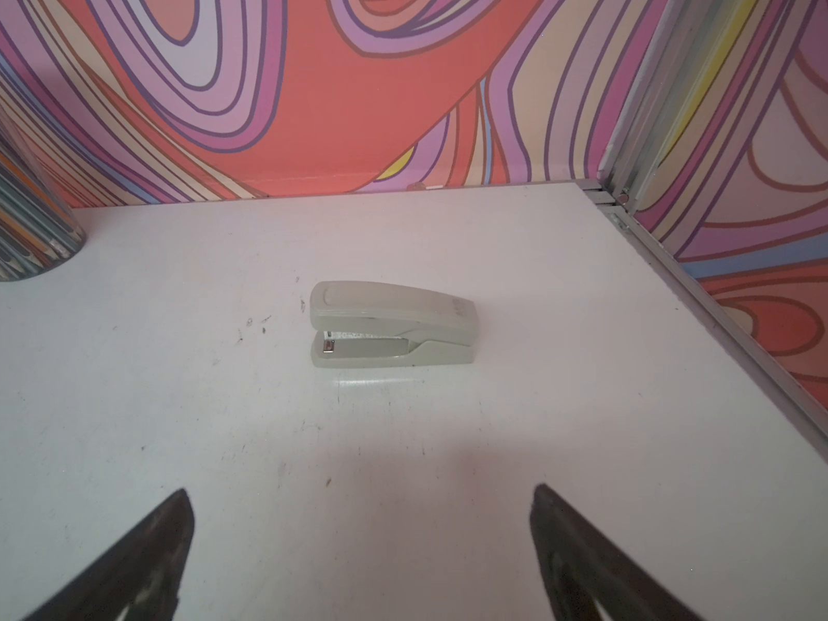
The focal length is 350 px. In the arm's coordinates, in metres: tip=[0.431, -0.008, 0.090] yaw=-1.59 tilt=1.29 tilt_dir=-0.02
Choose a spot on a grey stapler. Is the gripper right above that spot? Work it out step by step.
Grey stapler: at (392, 325)
Where the gripper would land: (374, 584)
Offset right in the image ≈ 0.013 m
Offset up in the image ≈ 0.115 m
Image right, in the arm's axes = (cos(yaw), sin(yaw)) = (cos(-1.59), sin(-1.59)) = (-0.019, -1.000)
Image up, in the arm's axes = (-sin(yaw), cos(yaw)) = (1.000, -0.019)
Move = offset right × image right + offset up × image up = 0.013 × (-0.019, -1.000) + 0.115 × (1.000, -0.019) = (0.115, -0.015) m
New position = tip + move = (0.431, -0.008) + (0.115, -0.015) = (0.546, -0.023) m
Distance to move = √(0.115² + (-0.015)²) = 0.116 m
Lined up (within 0.02 m)? 0.116 ≥ 0.02, so no
